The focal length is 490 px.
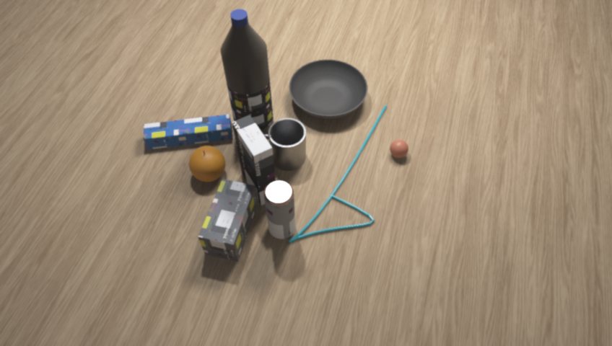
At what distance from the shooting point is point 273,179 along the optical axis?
37.57 inches

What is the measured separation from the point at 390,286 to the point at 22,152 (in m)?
0.840

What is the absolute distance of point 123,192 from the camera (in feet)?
3.363

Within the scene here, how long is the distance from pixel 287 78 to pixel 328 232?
0.434m

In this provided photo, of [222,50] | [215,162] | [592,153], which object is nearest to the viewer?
[222,50]

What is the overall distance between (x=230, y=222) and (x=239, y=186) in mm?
79

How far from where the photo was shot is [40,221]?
3.235ft

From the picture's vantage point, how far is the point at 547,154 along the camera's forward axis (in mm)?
1073

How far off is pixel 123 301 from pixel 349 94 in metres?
0.667

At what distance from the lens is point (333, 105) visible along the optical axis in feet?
3.786

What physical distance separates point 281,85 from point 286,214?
42.8 centimetres

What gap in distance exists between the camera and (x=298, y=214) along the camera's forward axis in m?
0.992

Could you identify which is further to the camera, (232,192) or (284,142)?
(284,142)

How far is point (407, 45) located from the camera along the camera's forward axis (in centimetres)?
127.7

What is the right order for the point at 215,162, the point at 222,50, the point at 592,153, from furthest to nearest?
1. the point at 592,153
2. the point at 215,162
3. the point at 222,50

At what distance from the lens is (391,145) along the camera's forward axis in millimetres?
1053

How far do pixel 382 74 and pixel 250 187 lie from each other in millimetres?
487

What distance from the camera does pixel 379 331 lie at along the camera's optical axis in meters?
0.857

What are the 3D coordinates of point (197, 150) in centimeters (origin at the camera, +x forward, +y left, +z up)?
(100.6, 22.2, 4.6)

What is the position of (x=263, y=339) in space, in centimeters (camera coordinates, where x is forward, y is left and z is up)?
(85.1, 7.4, -28.8)

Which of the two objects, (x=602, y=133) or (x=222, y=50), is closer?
(x=222, y=50)

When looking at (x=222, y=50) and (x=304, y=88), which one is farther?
(x=304, y=88)

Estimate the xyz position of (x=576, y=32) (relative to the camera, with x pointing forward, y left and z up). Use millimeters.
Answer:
(1302, -715, 371)
